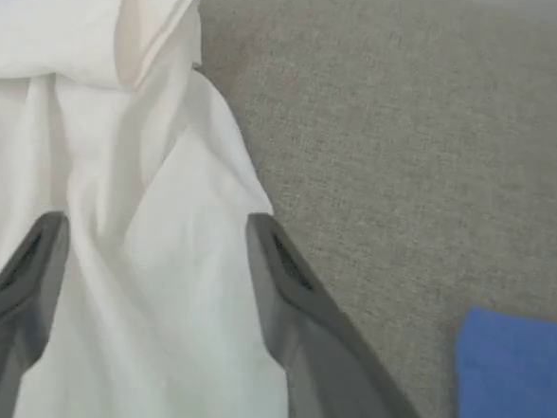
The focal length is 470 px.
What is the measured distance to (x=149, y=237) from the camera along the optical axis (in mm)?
182

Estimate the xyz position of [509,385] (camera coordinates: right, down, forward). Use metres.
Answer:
(0.077, 0.060, 0.188)

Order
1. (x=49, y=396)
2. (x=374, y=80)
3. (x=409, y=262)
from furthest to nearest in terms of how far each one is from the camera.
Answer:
(x=374, y=80) → (x=409, y=262) → (x=49, y=396)

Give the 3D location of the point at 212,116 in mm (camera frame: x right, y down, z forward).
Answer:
(-30, -43, 216)

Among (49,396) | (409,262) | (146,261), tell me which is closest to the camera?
(49,396)

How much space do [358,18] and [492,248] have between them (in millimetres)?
140

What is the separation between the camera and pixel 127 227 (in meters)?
0.183

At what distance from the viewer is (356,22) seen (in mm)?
269

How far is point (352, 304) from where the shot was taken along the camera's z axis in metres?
0.192

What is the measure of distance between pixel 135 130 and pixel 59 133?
0.033 m

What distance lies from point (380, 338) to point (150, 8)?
0.160 meters

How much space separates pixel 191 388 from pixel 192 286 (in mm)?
35

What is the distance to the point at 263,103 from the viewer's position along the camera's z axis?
0.228 metres

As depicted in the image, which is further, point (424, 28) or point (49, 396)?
point (424, 28)

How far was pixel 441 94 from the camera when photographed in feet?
0.827

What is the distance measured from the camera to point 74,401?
152 mm

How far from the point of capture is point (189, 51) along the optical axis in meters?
0.210

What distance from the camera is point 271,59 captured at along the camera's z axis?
0.243 meters

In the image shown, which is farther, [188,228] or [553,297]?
[553,297]

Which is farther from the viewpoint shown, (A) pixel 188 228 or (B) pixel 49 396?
(A) pixel 188 228

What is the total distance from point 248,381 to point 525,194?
14.8cm

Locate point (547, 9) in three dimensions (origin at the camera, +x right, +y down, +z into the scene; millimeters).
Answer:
(210, -159, 412)

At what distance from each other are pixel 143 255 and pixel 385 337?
0.094m
